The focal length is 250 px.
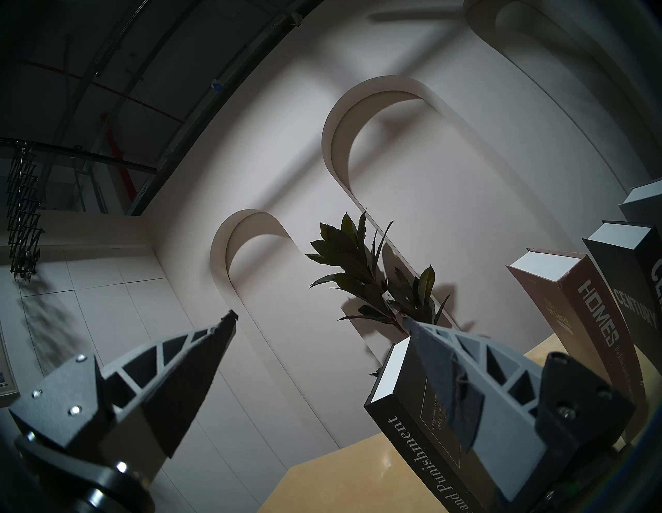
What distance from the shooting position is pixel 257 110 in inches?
71.87

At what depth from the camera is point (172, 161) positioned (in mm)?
2180

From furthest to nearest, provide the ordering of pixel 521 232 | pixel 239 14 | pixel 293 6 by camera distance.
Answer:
pixel 239 14 > pixel 293 6 > pixel 521 232

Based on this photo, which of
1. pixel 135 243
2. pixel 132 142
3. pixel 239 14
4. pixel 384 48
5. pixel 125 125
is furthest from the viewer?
pixel 132 142

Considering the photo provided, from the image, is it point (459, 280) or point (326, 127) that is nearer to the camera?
point (459, 280)

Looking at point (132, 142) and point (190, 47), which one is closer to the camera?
point (190, 47)

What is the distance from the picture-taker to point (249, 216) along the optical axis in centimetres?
208.9

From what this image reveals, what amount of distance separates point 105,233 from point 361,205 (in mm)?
2136

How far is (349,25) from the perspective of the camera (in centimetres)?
154.3

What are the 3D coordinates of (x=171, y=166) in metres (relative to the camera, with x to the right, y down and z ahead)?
(-1.429, -0.824, 2.193)

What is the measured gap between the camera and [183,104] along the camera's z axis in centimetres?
334.3

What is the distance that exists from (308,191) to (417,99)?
38.16 inches

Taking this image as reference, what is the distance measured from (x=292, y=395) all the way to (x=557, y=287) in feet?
6.67

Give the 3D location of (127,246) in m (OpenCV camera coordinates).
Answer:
(-1.725, -0.069, 2.018)

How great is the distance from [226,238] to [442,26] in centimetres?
222.7

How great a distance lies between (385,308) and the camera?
1320 mm

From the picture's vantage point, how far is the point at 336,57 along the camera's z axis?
5.203ft

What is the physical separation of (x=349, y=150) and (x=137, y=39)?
301.1cm

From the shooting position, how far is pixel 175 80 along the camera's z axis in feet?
9.66

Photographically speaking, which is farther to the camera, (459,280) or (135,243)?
(135,243)

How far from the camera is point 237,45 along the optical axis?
116.25 inches

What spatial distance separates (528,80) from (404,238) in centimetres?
121.7

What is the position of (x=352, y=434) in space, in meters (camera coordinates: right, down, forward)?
(0.217, 1.385, 1.801)
